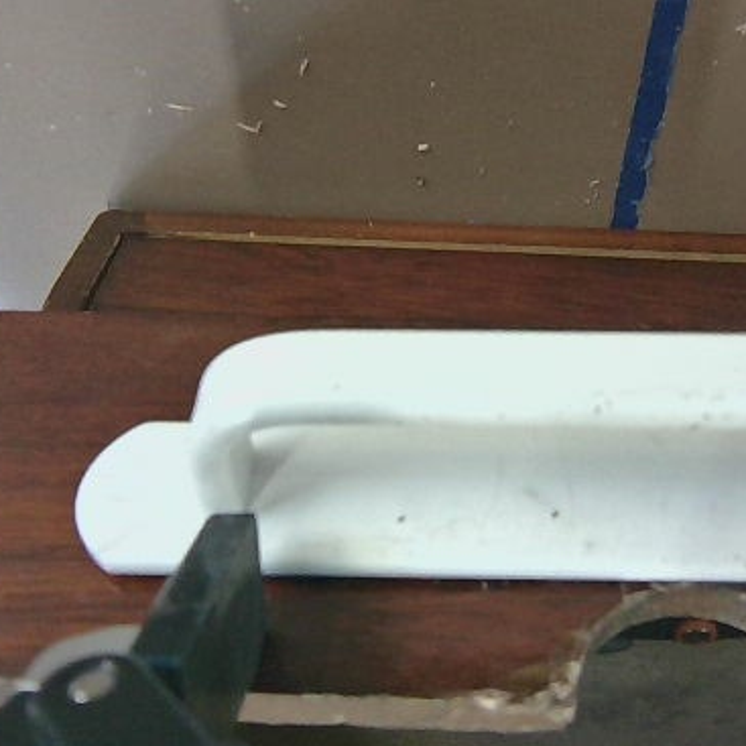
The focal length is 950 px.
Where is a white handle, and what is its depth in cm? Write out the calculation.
Location: (623, 385)
Edge pixels: (591, 580), (593, 334)
Size in the image = √((593 - 591)² + (580 - 334)²) = 246 px
Physical size ≈ 4.2 cm
Depth = focal length × physical size / size in the image = 950 × 4.2 / 246 = 16.2 cm
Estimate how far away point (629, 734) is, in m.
0.15
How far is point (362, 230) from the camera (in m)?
0.33
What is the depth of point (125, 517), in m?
0.17
